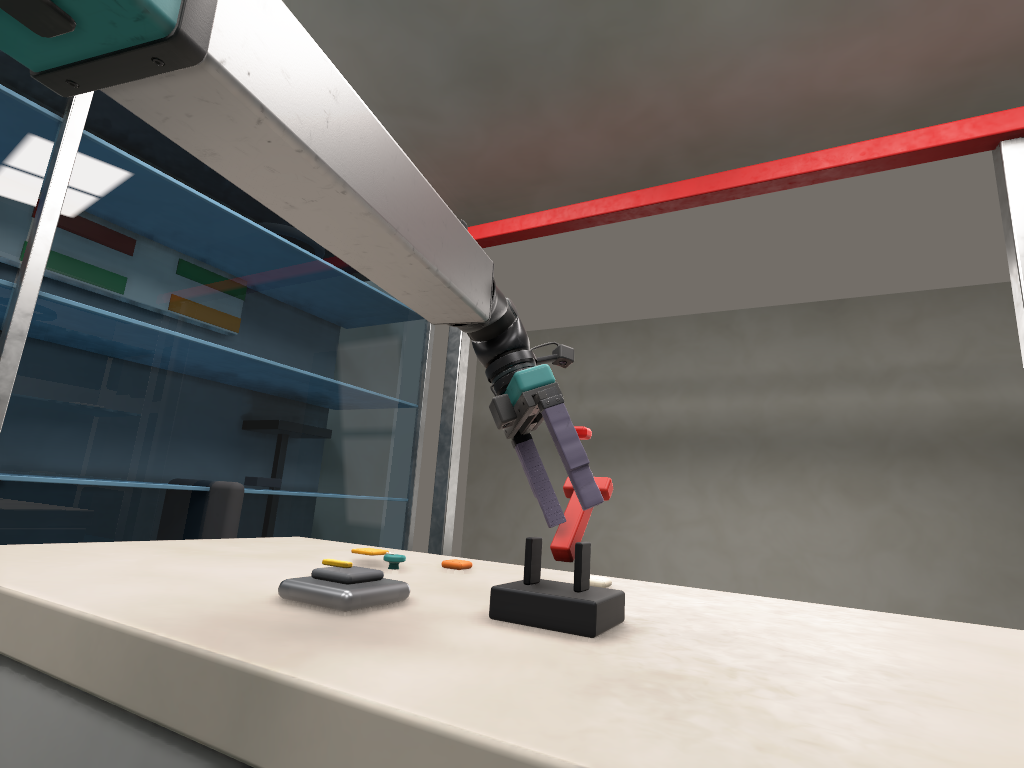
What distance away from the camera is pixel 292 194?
365 mm

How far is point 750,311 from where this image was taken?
5.229 metres

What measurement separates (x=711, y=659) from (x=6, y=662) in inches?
31.75

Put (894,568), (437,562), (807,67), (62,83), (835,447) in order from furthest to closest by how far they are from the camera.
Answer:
(835,447) > (894,568) > (807,67) > (437,562) > (62,83)

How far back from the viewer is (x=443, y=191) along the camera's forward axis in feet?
11.739

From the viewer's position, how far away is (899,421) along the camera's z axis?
175.90 inches

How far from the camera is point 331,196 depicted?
1.194 feet

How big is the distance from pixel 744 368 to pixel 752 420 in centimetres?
50.9

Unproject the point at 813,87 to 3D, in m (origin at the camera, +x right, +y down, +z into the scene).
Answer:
(1.419, -1.396, 2.518)

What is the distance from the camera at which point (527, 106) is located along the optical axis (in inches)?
108.71

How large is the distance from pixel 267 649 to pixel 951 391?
5.419m

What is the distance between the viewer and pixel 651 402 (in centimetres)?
549.0

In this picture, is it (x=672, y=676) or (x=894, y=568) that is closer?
(x=672, y=676)

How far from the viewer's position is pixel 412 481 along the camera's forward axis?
303.9cm

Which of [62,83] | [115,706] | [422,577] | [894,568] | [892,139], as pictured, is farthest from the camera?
[894,568]

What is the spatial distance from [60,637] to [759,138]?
3.340m

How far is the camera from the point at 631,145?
3.003m

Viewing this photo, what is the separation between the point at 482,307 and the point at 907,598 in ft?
16.683

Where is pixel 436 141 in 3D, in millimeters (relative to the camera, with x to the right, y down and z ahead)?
(-435, -1396, 3080)

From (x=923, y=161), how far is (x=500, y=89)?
1.918 metres

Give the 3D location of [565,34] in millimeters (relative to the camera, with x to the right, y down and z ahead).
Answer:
(232, -1519, 2325)

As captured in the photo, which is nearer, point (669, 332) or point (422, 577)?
point (422, 577)

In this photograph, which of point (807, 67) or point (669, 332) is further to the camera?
point (669, 332)
